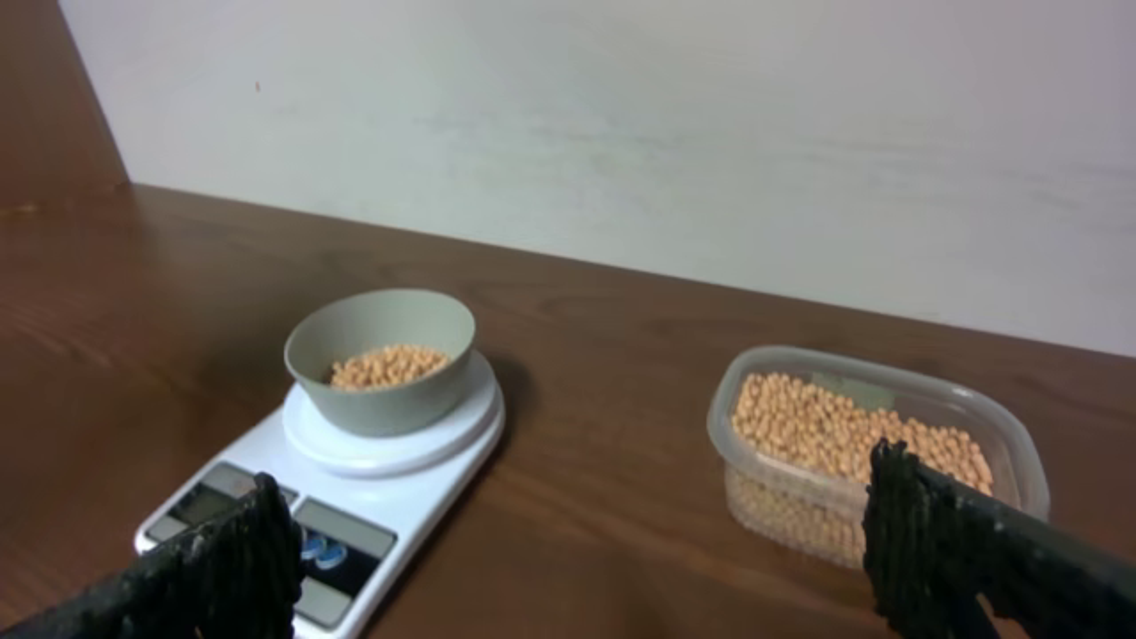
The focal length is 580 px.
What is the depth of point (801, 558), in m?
0.325
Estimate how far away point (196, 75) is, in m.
0.777
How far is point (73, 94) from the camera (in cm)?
85.7
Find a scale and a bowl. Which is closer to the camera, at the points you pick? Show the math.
Scale: pixel (368, 487), depth ≈ 34.2 cm
Bowl: pixel (396, 316), depth ≈ 42.5 cm
Compare the depths: 34.2 < 42.5
Answer: scale
